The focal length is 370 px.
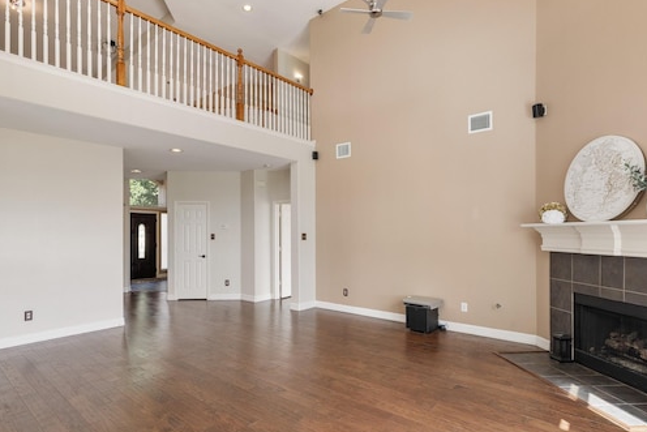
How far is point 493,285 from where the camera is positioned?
187 inches

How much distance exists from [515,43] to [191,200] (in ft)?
19.7

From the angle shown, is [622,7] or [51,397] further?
[622,7]

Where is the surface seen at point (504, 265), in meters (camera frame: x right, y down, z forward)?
(2.25, 0.64, 4.68)

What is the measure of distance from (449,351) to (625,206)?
2205mm

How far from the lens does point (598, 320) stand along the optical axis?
3.77 m

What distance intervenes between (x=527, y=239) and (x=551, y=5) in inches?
103

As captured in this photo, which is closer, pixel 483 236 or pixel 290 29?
pixel 483 236

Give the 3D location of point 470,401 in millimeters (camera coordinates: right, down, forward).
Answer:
(1195, 1521, 2976)

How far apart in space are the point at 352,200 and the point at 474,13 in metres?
3.01

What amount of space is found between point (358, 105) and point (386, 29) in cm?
116

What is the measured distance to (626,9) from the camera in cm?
354

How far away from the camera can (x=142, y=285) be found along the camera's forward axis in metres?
9.53

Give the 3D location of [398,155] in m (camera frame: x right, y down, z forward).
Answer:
(1.12, -0.89, 5.70)

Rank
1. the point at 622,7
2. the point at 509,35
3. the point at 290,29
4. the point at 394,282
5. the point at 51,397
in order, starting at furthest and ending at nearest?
the point at 290,29, the point at 394,282, the point at 509,35, the point at 622,7, the point at 51,397

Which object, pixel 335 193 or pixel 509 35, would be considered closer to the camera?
pixel 509 35

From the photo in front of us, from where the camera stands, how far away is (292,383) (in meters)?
3.27

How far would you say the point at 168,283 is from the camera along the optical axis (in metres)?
7.32

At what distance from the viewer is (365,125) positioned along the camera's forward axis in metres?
6.11

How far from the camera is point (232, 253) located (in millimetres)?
7546

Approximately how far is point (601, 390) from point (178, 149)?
562 centimetres

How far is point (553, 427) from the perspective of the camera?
259cm

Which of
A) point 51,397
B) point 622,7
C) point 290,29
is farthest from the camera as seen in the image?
point 290,29
